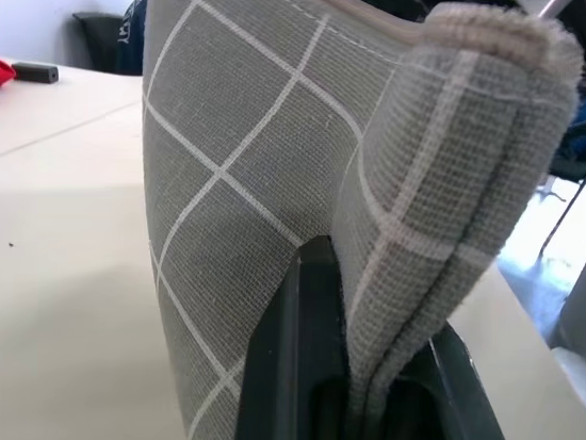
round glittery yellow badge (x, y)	No round glittery yellow badge in this image
checked fabric in view	Yep
range to pixel column 263, row 78	101 millimetres
